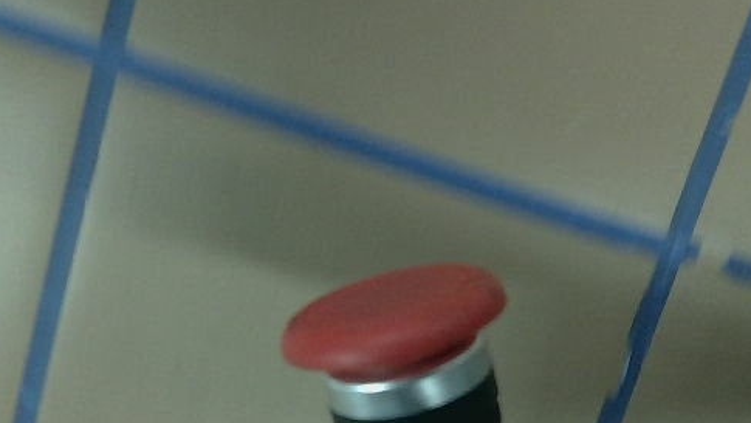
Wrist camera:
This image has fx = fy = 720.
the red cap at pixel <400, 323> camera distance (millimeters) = 134
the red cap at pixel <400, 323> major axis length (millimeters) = 46
